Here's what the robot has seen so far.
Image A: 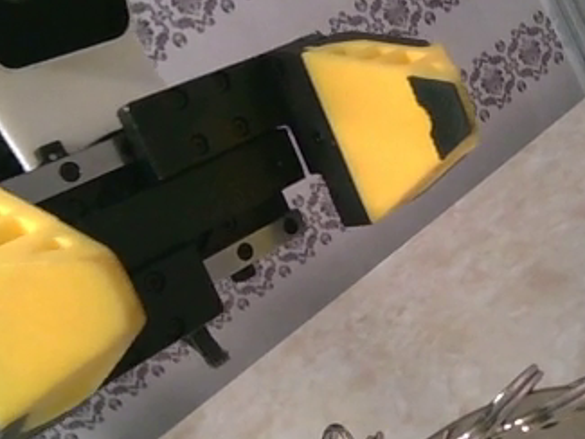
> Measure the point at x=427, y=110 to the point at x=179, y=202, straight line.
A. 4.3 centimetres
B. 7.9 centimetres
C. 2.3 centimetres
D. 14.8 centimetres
B
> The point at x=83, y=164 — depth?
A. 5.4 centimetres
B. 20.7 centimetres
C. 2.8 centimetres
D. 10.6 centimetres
B
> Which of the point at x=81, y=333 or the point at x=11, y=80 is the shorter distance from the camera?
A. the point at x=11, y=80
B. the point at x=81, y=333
B
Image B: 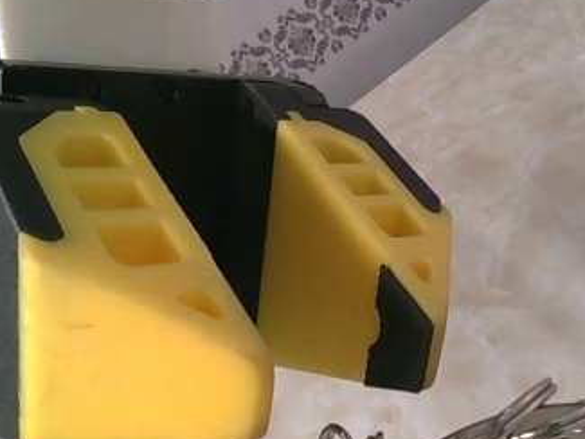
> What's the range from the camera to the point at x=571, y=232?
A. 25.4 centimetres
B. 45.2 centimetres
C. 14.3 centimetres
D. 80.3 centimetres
B
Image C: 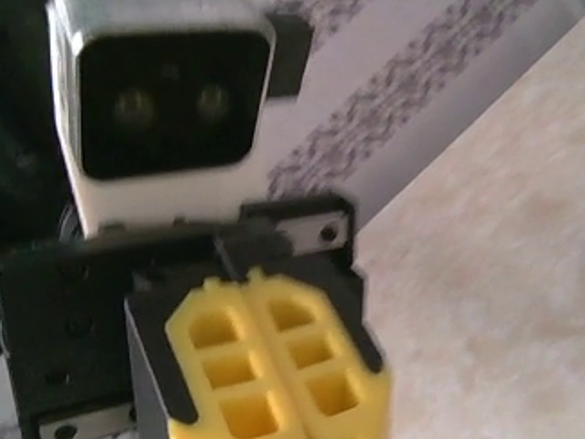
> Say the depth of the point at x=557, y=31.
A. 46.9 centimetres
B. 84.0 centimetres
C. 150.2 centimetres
B
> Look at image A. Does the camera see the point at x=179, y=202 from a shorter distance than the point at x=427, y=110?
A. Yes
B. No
B
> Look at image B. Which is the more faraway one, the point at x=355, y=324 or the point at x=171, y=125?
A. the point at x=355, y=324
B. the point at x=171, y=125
B
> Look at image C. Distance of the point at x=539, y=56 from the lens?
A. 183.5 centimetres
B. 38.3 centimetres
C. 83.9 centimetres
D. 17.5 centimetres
C
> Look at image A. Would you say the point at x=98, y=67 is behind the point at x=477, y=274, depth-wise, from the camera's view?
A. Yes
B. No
B
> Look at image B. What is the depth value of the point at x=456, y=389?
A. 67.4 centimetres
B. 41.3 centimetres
B
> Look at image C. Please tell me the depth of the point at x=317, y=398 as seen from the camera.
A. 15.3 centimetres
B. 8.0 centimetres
A
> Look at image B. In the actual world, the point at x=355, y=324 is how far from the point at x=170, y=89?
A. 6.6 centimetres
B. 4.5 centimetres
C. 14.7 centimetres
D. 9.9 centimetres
A
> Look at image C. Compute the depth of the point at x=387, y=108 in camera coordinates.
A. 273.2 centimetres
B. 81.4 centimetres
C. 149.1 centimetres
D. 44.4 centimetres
B
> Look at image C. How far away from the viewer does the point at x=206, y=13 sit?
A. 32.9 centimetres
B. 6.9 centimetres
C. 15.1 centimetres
C
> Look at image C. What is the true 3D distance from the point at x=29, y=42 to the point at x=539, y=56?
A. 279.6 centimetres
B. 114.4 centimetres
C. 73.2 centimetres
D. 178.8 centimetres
C
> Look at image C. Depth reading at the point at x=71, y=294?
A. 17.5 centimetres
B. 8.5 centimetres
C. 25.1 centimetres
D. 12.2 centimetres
A
